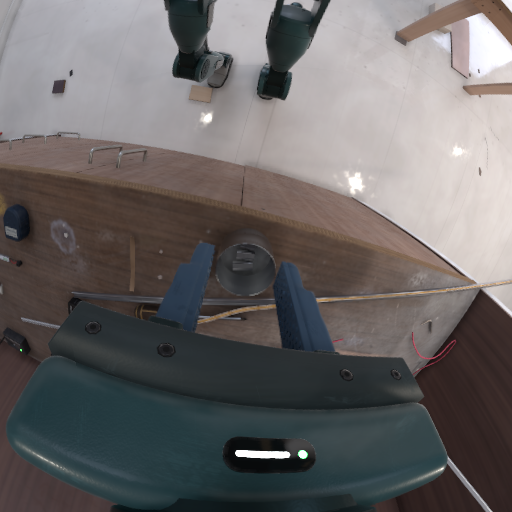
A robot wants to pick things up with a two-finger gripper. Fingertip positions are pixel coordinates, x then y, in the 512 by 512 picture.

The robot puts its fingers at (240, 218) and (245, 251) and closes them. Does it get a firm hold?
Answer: Yes

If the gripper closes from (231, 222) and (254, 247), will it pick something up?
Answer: No

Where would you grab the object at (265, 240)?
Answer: [[215, 239], [277, 241]]

